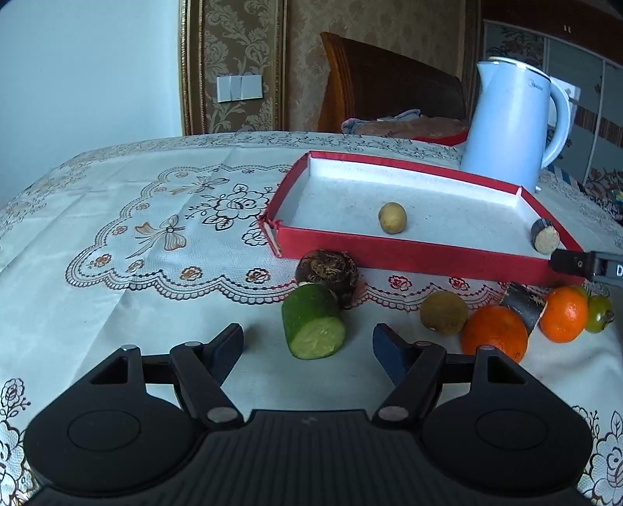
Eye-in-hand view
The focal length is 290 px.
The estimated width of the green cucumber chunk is 0.030 m.
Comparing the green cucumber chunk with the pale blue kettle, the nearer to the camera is the green cucumber chunk.
